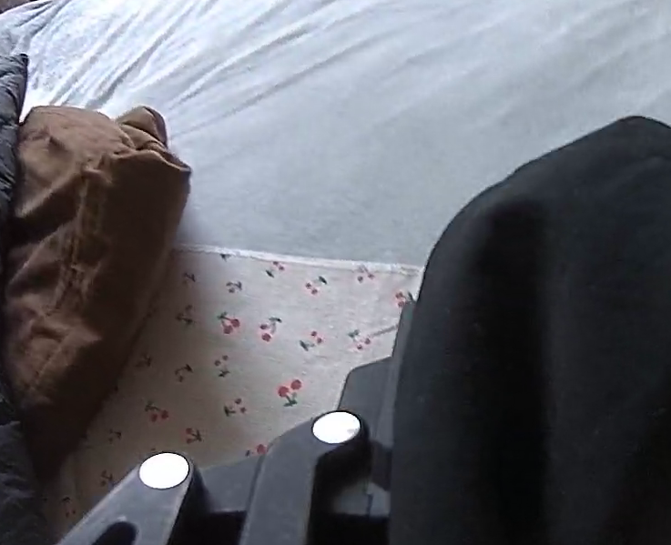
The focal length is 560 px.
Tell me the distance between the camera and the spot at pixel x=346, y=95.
17.9in

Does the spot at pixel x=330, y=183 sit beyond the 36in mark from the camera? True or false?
False

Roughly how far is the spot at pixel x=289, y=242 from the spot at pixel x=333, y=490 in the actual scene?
11.9in

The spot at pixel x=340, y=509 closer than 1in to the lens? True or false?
False

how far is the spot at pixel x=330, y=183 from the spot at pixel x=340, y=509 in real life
13.2in

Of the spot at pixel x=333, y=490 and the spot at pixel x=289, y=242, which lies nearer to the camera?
The spot at pixel x=333, y=490

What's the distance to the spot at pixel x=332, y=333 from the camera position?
12.9in

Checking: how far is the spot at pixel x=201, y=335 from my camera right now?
13.9in

